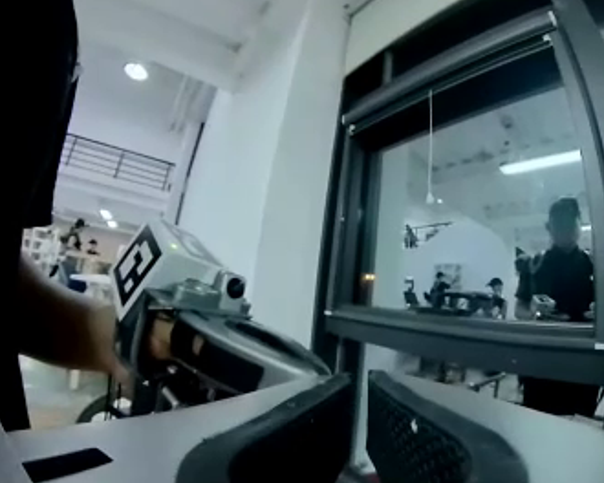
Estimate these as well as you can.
Any idea how far the spot at pixel <509, 227> is from the spot at pixel <566, 346> in centimeters? Roughly is fine. Answer in a sentence. Measured point to point, the spot at pixel <509, 227> and the spot at pixel <566, 346> are 38 centimeters apart.
Need depth of the spot at pixel <509, 227> from the camera. I need it in centimeters. Roughly is fine. Answer in a sentence. The depth of the spot at pixel <509, 227> is 64 centimeters.
The spot at pixel <248, 200> vs the spot at pixel <566, 346>: is the first one farther from the camera? yes
I'd like the distance from the camera to the spot at pixel <520, 4>. I need it in centimeters. Roughly is fine. Answer in a sentence. The spot at pixel <520, 4> lies at roughly 54 centimeters from the camera.
distance from the spot at pixel <526, 134> to the spot at pixel <520, 4> in centimeters? Roughly is fine. Answer in a sentence. The distance of the spot at pixel <526, 134> from the spot at pixel <520, 4> is about 45 centimeters.
If you stretched a string from the spot at pixel <171, 293> straight to the spot at pixel <248, 200>, how long would it be in centimeters? Roughly is fine. Answer in a sentence. The 3D distance between the spot at pixel <171, 293> and the spot at pixel <248, 200> comes to 95 centimeters.
Tell me by how much the spot at pixel <392, 291> is farther from the camera than the spot at pixel <171, 293>. I need it in centimeters. Roughly is fine. Answer in a sentence. In this image, the spot at pixel <392, 291> is behind the spot at pixel <171, 293> by roughly 78 centimeters.
